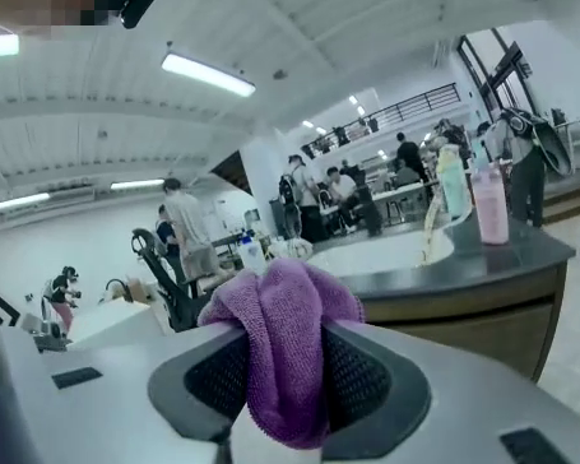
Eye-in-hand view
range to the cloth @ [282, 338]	9 cm
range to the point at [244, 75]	214 cm
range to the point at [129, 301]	157 cm
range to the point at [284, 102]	305 cm
